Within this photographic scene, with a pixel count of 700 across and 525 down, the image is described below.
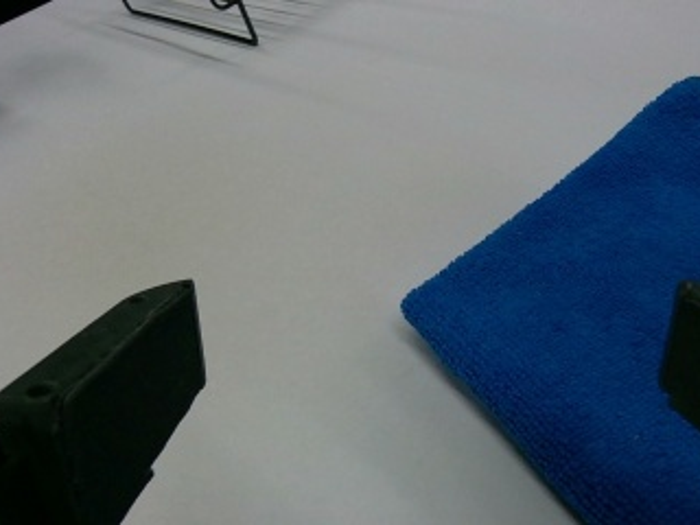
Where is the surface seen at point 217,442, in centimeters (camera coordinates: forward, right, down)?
(16.3, -4.4, 6.1)

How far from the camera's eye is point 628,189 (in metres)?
0.170

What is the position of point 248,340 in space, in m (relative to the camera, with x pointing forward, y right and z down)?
(0.187, -0.039, 0.030)

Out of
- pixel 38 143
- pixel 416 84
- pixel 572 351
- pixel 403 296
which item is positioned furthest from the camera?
pixel 38 143

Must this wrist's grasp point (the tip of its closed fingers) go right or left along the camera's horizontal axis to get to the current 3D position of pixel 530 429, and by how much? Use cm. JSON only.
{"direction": "right", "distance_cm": 3.4}

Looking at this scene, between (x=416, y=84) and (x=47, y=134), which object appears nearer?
(x=416, y=84)

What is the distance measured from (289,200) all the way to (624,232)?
0.148 metres

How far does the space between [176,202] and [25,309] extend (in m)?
0.084

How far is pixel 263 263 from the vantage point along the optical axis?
8.37 inches

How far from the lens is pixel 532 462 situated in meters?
0.132

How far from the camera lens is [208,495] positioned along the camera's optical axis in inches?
6.00

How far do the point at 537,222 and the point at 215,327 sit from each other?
0.434 ft

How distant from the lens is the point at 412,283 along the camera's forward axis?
186 mm

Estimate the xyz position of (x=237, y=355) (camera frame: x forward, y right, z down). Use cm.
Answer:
(18.4, -4.2, 3.5)

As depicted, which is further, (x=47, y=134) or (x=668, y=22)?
(x=47, y=134)

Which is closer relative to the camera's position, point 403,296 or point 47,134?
point 403,296

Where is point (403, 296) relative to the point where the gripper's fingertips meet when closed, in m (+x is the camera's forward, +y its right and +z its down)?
(0.071, 0.003, 0.007)

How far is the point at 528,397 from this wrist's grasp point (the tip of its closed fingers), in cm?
5.5

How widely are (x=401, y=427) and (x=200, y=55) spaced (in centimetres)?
33.3

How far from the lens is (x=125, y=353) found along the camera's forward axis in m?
0.070

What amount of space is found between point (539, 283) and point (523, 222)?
0.026 metres

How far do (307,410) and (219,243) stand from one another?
9.9 cm

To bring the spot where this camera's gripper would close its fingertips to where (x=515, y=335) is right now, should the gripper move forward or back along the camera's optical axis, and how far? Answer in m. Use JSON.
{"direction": "forward", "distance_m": 0.039}

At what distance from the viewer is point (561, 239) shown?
16.8 centimetres

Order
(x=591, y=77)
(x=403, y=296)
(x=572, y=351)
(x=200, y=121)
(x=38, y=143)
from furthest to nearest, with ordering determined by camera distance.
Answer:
1. (x=38, y=143)
2. (x=200, y=121)
3. (x=591, y=77)
4. (x=403, y=296)
5. (x=572, y=351)

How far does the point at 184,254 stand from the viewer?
22.9 cm

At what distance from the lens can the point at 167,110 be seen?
32.7 cm
